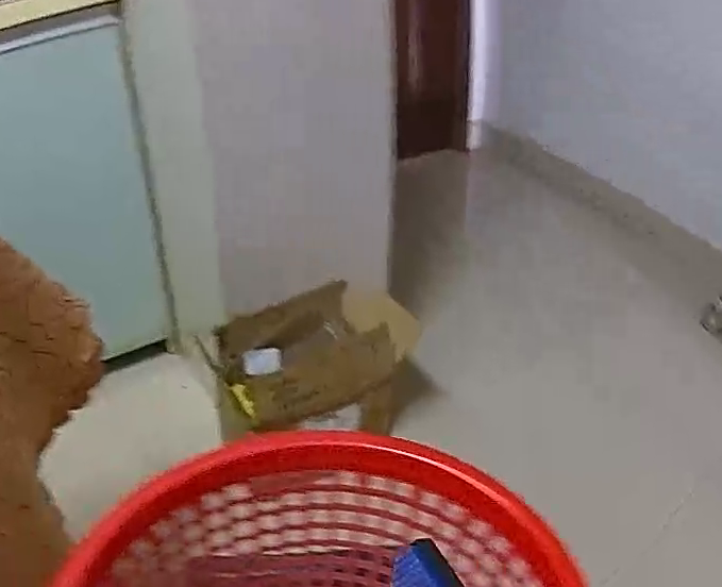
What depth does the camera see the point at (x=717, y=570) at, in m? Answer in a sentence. The point at (x=717, y=570) has a depth from the camera of 0.955 metres.
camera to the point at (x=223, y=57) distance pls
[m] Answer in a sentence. The camera is separated from the point at (x=223, y=57) by 0.801 metres.
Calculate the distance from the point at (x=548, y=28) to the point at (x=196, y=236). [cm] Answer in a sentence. The direct distance between the point at (x=548, y=28) and the point at (x=196, y=236) works out to 150.3 centimetres.
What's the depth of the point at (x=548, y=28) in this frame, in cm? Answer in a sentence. From the viewpoint of this photo, the point at (x=548, y=28) is 194.4 centimetres away.
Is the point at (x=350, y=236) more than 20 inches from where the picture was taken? yes
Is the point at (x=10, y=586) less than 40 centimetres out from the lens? yes
